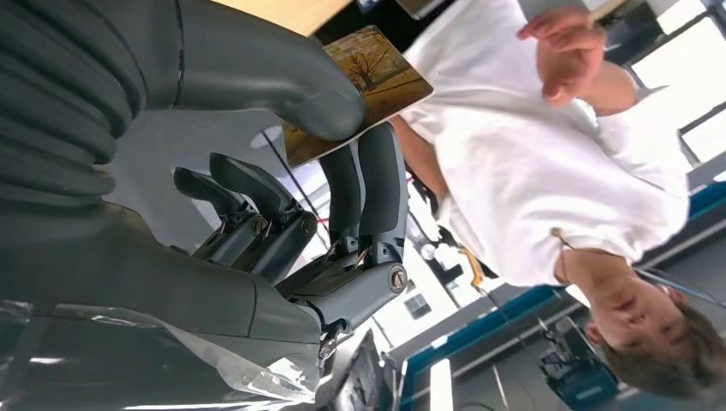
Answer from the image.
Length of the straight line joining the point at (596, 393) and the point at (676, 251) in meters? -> ~2.48 meters
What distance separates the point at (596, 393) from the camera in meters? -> ~1.80 meters
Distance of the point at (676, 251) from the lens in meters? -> ~3.43 meters
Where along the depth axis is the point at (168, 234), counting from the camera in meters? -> ~1.07 meters
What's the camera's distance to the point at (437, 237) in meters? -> ~2.17 meters
